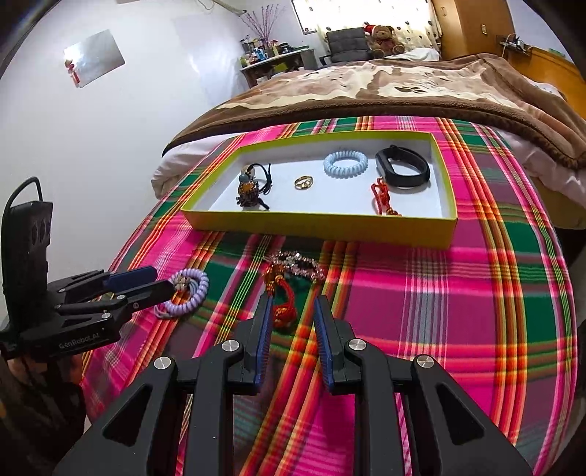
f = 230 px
The distance between the lens and point [164, 132] is 131.4 cm.
In camera coordinates, point [184, 207] has a depth of 24.9 cm.
The distance from the camera to point [332, 302] is 15.2 cm.
The depth of point [445, 82] exceeds that of point [287, 242] by 43.8 cm.
The distance of point [203, 266] from point [287, 242] is about 9.0 cm.
